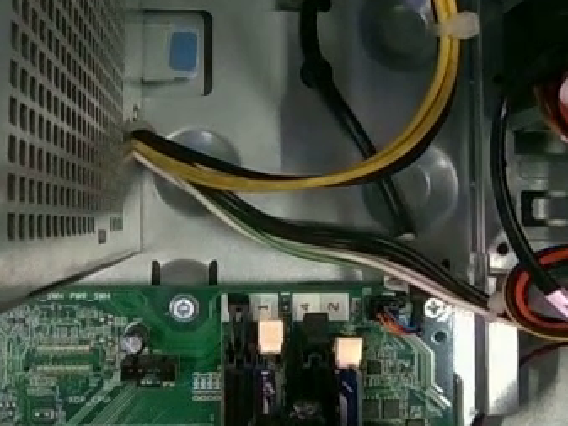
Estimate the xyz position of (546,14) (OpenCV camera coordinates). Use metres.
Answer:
(0.070, -0.053, 0.179)

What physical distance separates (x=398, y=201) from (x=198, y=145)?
0.06 metres

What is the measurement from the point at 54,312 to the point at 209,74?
0.278 ft

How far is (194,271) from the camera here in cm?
20.0

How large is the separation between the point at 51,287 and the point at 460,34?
9.2cm

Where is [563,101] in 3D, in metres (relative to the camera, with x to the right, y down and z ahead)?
(0.062, -0.025, 0.151)

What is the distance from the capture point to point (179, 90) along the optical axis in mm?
204

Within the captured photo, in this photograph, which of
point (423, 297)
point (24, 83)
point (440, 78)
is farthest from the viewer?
point (423, 297)

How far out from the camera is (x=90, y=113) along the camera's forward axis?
11.9 cm

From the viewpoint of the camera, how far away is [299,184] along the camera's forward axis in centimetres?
16.2

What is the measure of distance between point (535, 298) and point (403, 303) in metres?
0.04

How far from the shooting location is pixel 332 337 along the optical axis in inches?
7.60

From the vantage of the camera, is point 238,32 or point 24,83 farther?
point 238,32

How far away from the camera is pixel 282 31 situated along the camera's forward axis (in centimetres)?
20.8

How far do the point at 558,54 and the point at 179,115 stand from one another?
0.11 m

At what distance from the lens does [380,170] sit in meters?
0.16

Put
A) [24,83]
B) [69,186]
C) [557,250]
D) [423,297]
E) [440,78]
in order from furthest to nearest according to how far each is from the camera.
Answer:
1. [423,297]
2. [557,250]
3. [440,78]
4. [69,186]
5. [24,83]

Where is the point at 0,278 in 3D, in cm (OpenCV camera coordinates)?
(-2.9, 0.7, 6.7)

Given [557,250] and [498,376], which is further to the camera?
[498,376]

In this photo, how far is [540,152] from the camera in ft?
0.69

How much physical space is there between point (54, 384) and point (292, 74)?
11.6 cm

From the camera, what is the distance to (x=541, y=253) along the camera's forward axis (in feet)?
0.56

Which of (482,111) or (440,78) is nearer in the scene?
(440,78)
